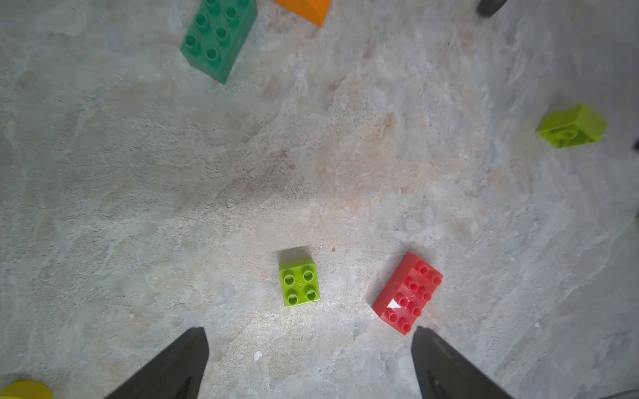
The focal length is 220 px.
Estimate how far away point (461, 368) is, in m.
0.07
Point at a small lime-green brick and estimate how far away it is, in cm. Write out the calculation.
Location: (299, 283)
Edges: (281, 285), (317, 278)
Apparent size = sqrt((317 - 281)^2 + (285 - 278)^2) = 37 px
Physical size: about 3.1 cm
Depth = focal length * physical size / apparent size = 220 * 3.1 / 37 = 18.4 cm
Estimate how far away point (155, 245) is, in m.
0.19
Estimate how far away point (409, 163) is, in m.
0.21
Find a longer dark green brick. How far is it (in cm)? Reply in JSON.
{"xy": [220, 38], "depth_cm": 16.1}
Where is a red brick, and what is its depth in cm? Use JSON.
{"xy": [408, 293], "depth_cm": 20.0}
